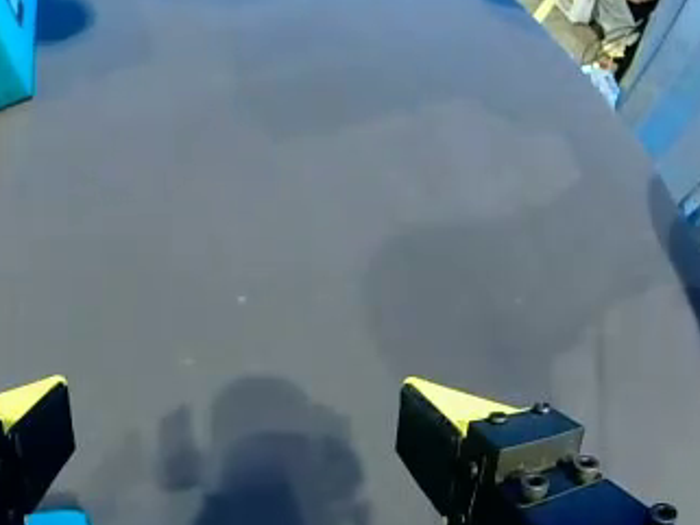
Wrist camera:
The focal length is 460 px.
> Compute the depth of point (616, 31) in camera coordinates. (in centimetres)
178.3 centimetres
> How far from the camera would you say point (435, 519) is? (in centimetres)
29.0 centimetres
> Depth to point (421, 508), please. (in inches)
11.5 inches
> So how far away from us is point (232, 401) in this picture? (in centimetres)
30.2 centimetres
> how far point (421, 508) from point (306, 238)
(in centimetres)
22.4 centimetres
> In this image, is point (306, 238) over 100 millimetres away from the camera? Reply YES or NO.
YES
